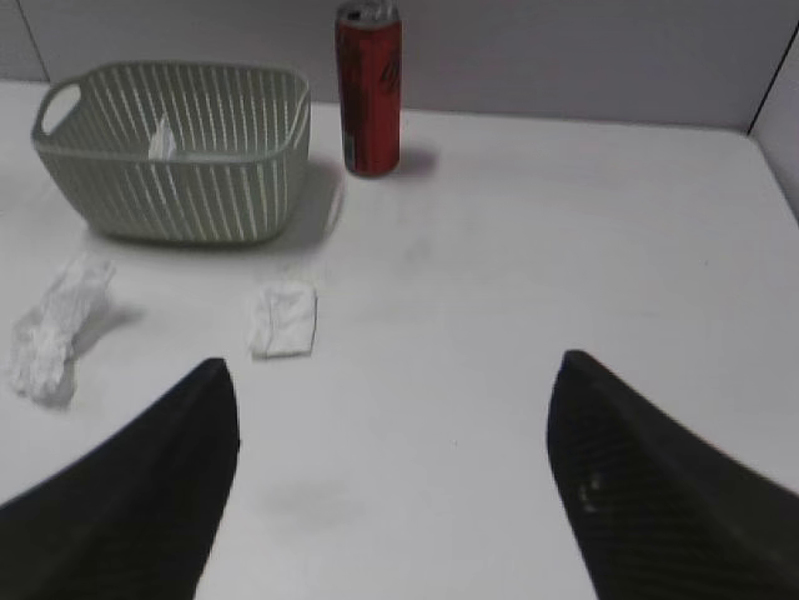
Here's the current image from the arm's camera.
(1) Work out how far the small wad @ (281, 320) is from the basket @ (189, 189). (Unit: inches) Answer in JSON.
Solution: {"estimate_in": 4.8}
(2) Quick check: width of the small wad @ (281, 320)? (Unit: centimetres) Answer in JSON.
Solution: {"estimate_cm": 4.8}
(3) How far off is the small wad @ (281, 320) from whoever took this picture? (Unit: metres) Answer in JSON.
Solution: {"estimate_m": 0.459}
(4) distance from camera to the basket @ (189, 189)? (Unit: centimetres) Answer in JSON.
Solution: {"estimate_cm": 46.5}
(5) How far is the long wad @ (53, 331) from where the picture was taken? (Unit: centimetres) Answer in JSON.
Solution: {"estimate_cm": 43.1}
